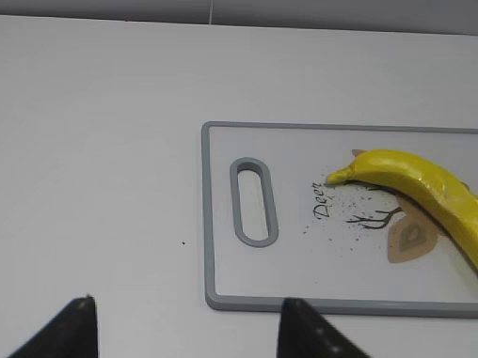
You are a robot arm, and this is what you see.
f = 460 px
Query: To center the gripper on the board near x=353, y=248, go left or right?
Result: right
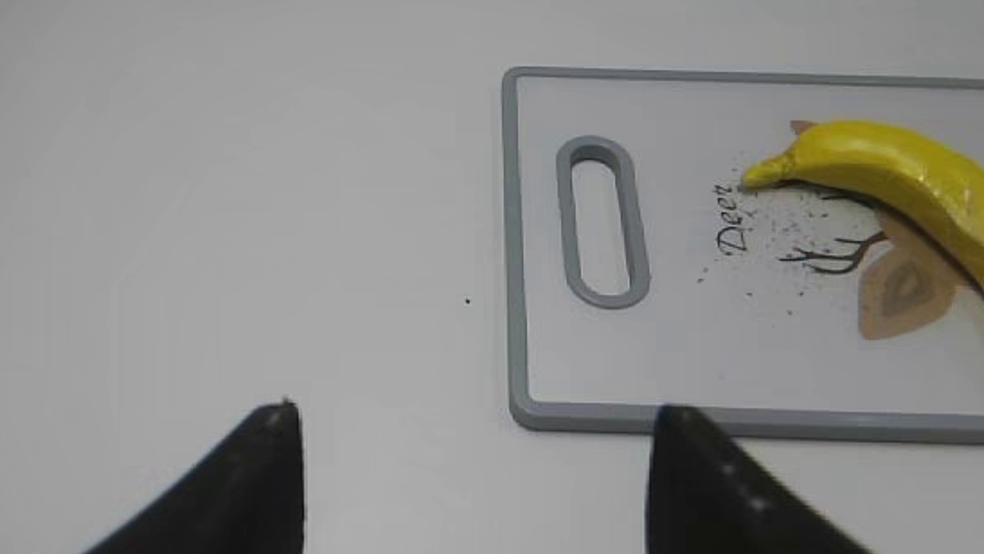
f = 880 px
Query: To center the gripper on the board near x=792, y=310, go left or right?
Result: right
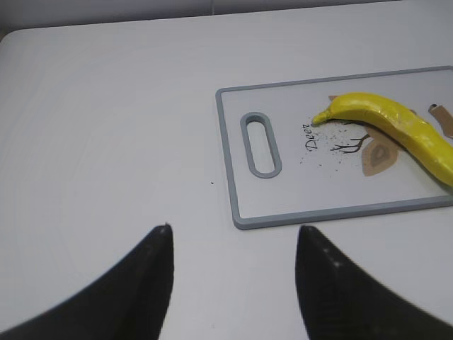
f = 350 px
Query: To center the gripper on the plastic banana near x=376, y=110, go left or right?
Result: right
